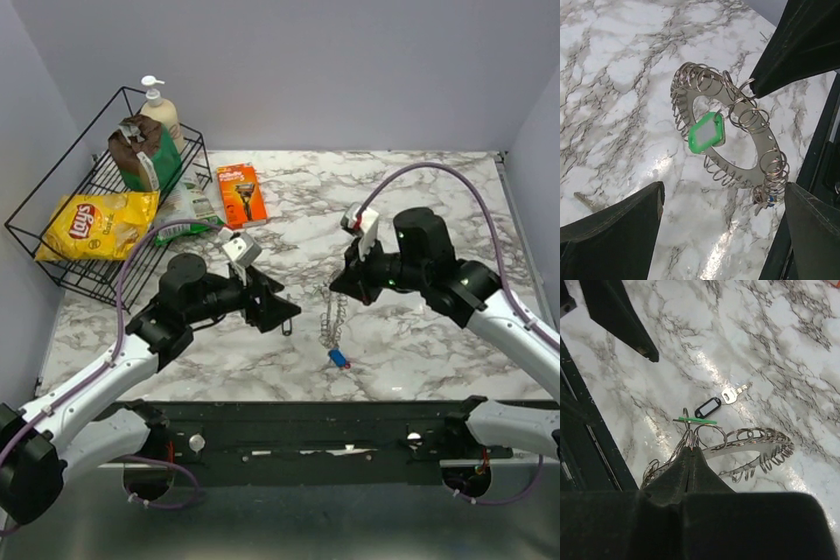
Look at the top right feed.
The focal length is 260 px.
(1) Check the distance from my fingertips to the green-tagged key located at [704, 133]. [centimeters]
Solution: It's 5.3 cm.
